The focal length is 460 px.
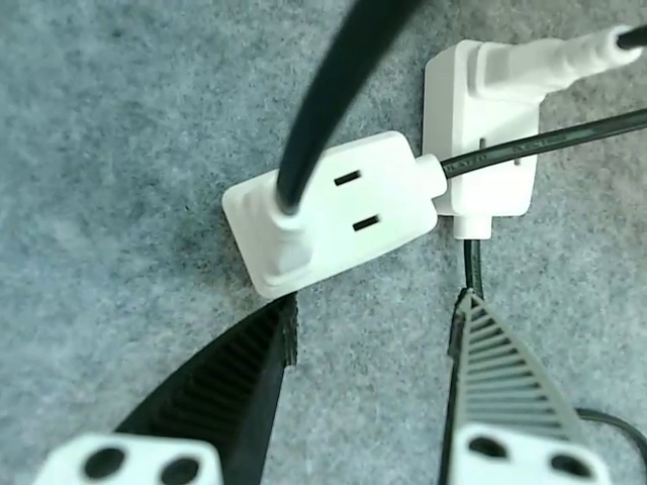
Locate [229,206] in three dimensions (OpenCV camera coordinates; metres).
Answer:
(-0.023, -0.009, 0.112)

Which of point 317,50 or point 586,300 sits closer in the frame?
point 317,50

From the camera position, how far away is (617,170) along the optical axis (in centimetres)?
17.3

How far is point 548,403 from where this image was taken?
84mm

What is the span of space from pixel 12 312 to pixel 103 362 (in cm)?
2.5

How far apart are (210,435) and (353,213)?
0.193ft

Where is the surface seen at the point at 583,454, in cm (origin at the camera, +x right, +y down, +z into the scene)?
(4.2, 3.4, 7.3)

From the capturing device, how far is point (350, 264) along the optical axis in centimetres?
11.4

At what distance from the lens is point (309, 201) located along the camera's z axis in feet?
0.359

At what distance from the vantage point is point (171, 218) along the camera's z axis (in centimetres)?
12.3

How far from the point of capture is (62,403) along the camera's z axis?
0.116 meters

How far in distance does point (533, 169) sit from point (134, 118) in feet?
0.373

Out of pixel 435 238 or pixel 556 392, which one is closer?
pixel 556 392

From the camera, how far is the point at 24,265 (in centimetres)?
11.3

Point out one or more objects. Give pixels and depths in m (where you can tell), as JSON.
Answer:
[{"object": "thin black cord", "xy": [586, 132]}, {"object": "white lead", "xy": [556, 56], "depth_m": 0.105}, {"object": "white socket block", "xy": [349, 207], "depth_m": 0.112}, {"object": "thick black cord", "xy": [339, 71]}, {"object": "white fitting", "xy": [495, 192], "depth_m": 0.134}]

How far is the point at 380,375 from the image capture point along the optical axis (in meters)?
0.145

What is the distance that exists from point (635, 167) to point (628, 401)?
91mm
